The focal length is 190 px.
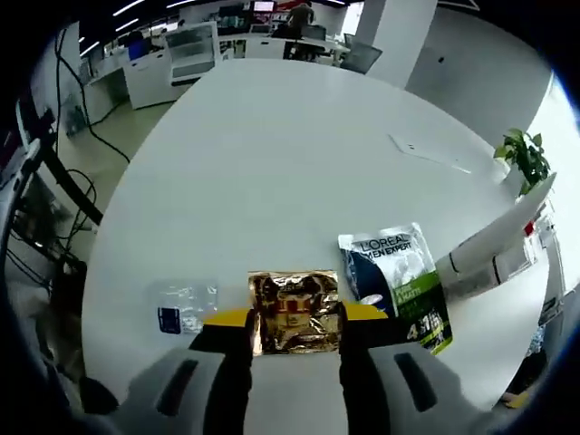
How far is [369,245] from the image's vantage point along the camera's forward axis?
0.176 meters

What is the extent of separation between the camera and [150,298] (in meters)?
0.122

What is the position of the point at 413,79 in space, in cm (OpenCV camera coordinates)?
(196.9, -225.5, 202.7)

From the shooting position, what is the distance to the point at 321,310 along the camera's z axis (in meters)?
0.095

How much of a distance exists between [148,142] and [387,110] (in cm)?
53.7

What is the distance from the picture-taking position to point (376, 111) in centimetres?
37.4

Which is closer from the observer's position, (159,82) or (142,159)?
(142,159)

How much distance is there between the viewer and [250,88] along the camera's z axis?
13.82 inches

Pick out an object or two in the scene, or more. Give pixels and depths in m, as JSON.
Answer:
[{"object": "dark label", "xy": [169, 321], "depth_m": 0.116}, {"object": "white round table", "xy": [272, 154], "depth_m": 0.232}, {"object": "gold foil sachet", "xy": [294, 312], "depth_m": 0.095}]

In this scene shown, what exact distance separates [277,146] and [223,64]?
1.833 feet

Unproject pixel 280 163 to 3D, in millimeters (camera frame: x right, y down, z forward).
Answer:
(-15, -65, 224)

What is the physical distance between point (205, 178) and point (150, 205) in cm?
7.2

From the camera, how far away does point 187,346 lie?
109 millimetres

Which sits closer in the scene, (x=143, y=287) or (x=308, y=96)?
(x=143, y=287)

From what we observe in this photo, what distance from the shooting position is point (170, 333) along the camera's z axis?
11.1 cm

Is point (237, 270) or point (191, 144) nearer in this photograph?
point (237, 270)

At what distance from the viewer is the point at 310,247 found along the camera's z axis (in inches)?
6.78

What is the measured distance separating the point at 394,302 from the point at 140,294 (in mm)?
233
